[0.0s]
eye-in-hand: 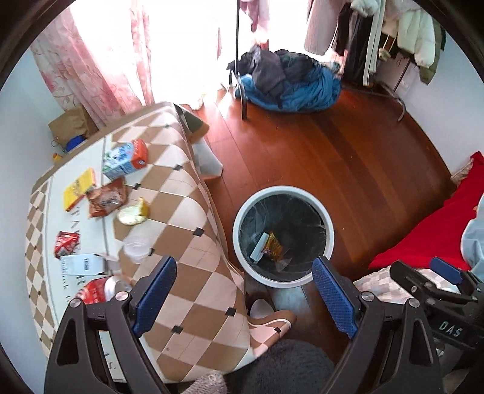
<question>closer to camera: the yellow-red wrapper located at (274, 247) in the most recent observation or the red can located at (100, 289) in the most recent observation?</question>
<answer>the red can</answer>
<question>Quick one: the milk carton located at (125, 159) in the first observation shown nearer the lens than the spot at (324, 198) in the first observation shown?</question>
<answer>yes</answer>
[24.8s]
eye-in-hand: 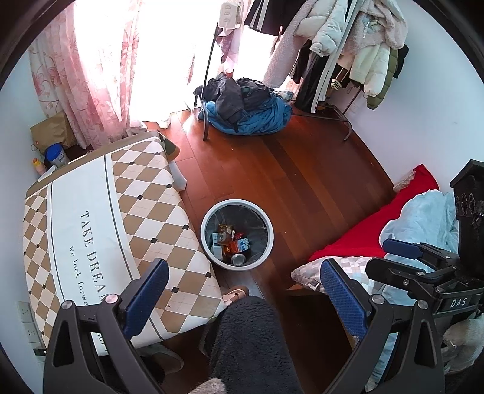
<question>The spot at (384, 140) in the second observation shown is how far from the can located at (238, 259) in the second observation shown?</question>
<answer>about 1.741 meters</answer>
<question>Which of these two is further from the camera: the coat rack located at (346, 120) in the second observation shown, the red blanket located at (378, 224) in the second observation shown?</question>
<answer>the coat rack</answer>
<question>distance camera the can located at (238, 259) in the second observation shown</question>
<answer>about 0.752 meters</answer>
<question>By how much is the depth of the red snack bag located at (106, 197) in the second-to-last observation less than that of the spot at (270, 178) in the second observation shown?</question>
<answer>0.864 meters</answer>
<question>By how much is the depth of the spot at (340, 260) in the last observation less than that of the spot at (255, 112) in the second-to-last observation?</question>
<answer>0.447 meters</answer>
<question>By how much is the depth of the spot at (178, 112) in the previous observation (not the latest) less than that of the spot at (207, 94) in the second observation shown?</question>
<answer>0.633 meters</answer>
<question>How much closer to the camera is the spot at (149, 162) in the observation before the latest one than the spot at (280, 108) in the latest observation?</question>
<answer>0.795 meters</answer>
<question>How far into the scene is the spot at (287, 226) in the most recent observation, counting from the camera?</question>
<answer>about 1.007 meters</answer>
